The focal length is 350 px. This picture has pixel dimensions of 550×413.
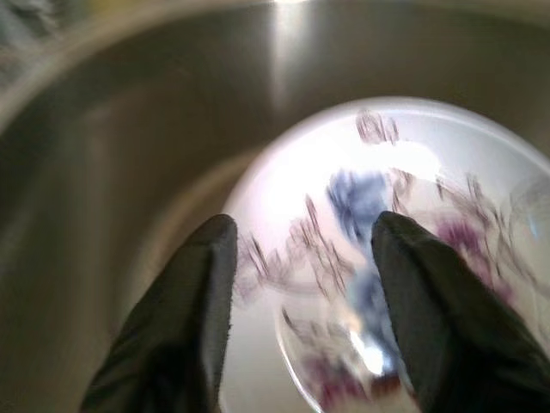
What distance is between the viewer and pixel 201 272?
71 millimetres

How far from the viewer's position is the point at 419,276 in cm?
7.2

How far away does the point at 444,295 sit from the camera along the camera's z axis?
65 mm

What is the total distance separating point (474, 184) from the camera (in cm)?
17.8

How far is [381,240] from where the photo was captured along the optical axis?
10.2cm

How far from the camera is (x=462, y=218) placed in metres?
0.17

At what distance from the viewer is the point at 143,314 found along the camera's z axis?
63mm

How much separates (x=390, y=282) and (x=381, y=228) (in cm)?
1.7

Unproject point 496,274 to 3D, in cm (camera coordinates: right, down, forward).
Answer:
(10.2, 3.4, 16.1)

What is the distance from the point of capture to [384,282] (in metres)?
0.10

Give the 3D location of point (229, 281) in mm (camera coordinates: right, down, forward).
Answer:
(-12, 20, 88)

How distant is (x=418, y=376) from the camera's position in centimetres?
7.5

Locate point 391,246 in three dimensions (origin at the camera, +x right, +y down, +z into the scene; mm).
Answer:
(30, 12, 91)

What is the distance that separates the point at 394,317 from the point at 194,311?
5.4cm
